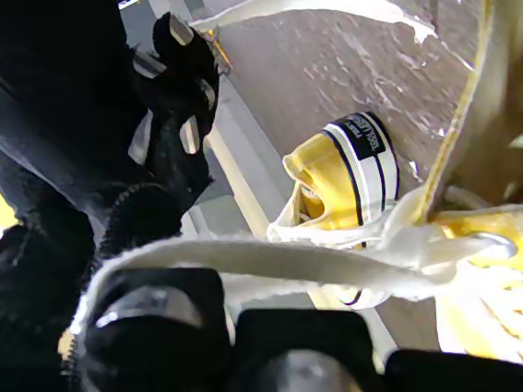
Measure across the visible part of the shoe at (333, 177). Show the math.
Actual size ≈ 7.3 cm
Edge pixels: (288, 173), (398, 185)
Size in pixels = sqrt((398 - 288)^2 + (185 - 173)^2) = 111 px
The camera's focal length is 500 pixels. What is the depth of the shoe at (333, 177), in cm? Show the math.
Depth = focal length * actual size / size in pixels = 500 * 7.3 / 111 = 32.9 cm
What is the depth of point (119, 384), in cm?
6.4
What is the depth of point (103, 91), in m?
0.18
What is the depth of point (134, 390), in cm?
6.4
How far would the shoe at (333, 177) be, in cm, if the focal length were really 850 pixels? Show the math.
Depth = focal length * actual size / size in pixels = 850 * 7.3 / 111 = 55.9 cm
